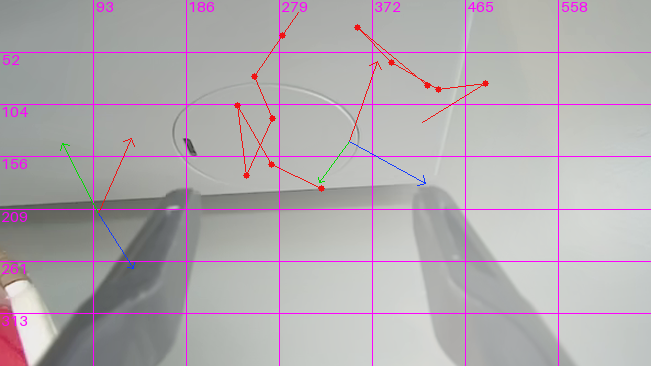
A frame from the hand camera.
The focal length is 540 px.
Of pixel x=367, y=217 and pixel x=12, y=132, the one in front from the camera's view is pixel x=12, y=132.
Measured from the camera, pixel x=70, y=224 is 41.9 centimetres away.
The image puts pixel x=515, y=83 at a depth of 48.6 centimetres.
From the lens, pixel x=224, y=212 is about 43.0 centimetres away.
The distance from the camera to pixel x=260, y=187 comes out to 39.8 centimetres.
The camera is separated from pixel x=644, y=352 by 33.9 centimetres.
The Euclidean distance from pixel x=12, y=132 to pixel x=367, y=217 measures 24.8 centimetres.
